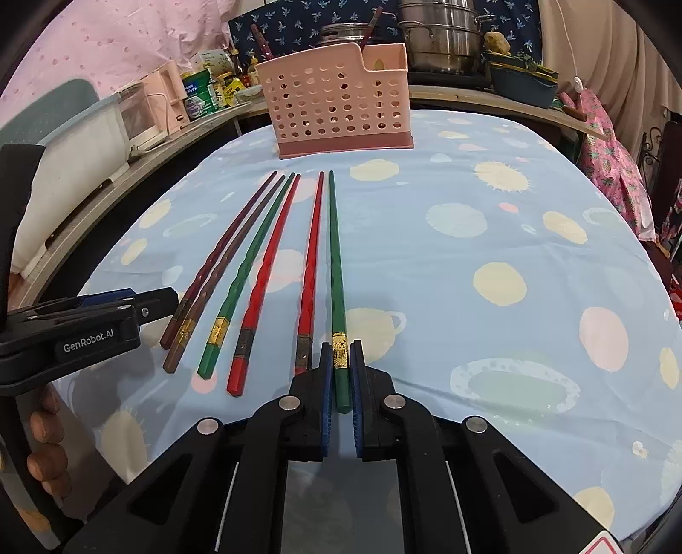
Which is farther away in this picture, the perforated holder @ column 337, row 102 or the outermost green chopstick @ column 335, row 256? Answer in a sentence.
The perforated holder is deeper.
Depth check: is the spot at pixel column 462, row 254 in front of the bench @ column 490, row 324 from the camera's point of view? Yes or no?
No.
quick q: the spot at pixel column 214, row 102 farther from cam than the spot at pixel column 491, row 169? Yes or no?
Yes.
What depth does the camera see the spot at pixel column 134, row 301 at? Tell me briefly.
Looks like 4.5 in.
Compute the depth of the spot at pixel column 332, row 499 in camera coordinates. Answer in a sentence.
It's 3.3 in away.
